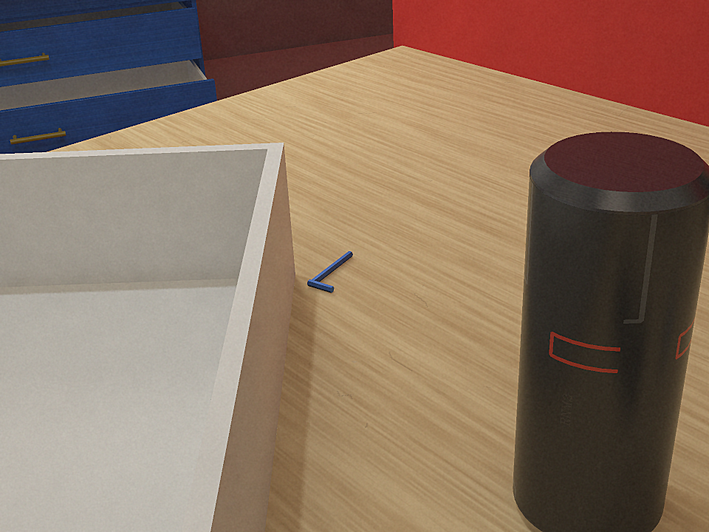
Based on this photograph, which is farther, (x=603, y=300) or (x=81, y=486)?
(x=81, y=486)

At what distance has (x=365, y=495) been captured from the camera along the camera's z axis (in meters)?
0.341

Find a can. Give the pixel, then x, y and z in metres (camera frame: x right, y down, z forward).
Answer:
[606, 327], at (0.073, 0.018, 0.266)

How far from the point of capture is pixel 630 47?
670 mm

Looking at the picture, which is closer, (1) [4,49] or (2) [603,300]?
(2) [603,300]

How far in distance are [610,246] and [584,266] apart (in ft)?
0.033

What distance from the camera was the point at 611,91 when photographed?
69.7cm

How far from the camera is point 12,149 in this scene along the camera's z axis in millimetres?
1995

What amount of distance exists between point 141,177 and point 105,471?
0.517 feet

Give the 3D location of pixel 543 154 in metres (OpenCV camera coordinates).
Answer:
(0.057, -0.034, 0.276)

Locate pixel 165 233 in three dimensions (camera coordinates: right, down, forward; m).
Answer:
(-0.097, -0.017, 0.468)

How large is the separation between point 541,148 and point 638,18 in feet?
0.421

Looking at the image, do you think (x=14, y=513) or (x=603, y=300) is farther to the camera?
(x=14, y=513)

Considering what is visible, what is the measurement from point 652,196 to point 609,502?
0.108 m

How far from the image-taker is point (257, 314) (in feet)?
1.080

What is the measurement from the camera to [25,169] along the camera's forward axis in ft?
1.479

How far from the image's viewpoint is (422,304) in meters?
0.456

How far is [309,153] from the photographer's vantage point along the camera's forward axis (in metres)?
0.635
